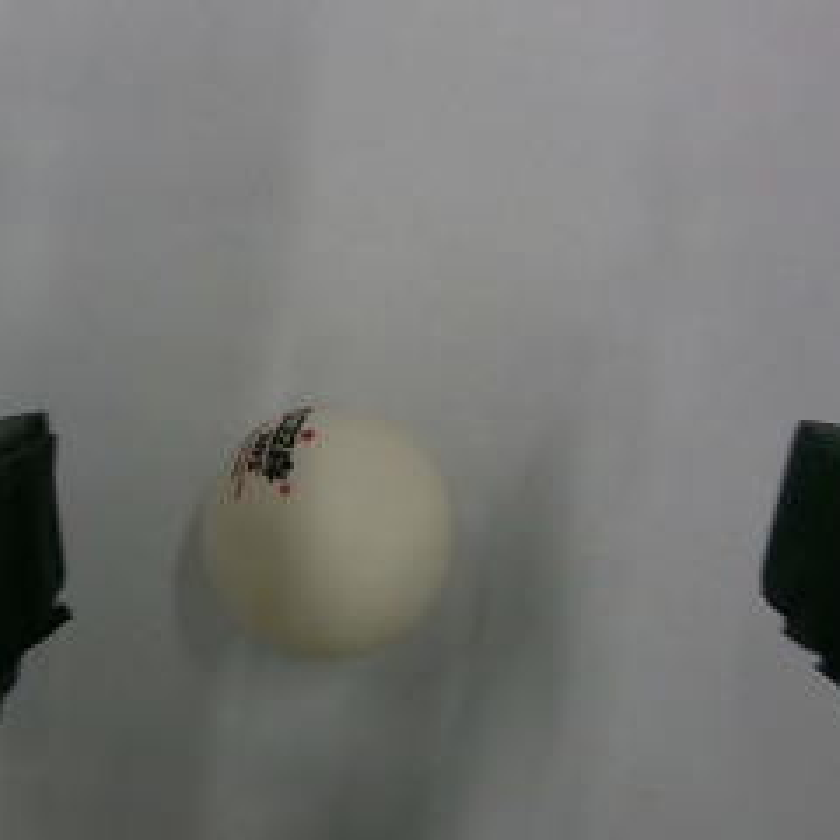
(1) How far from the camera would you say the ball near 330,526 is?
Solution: About 10.7 centimeters
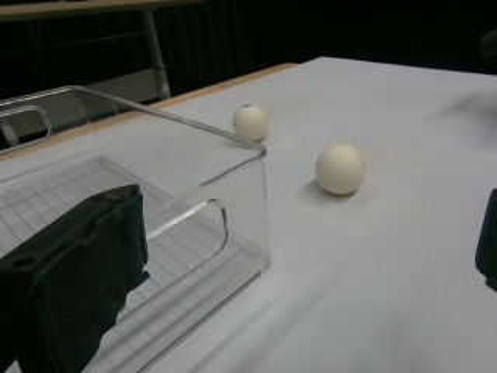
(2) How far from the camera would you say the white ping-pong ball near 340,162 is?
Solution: About 25.8 centimeters
